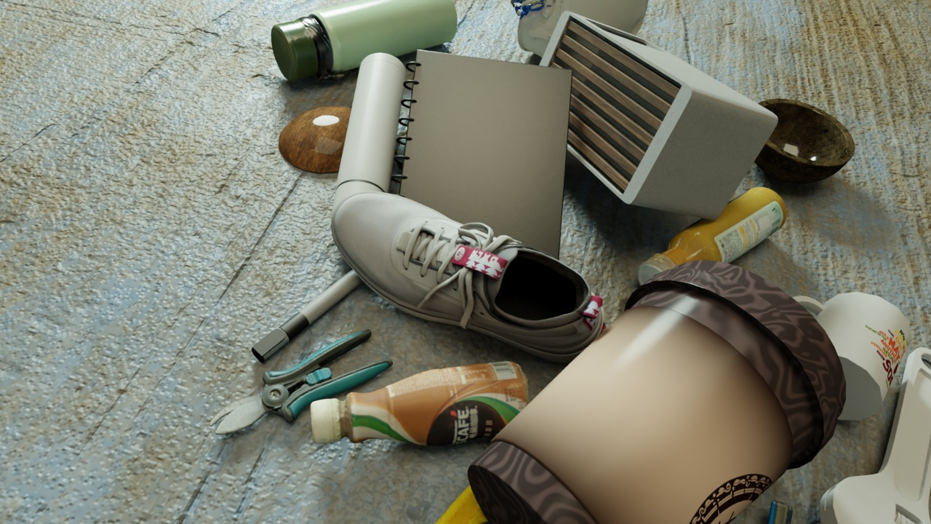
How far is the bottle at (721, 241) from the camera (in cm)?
67.9
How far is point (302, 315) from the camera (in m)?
0.588
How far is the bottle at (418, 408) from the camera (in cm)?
51.9
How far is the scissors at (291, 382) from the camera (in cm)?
54.4
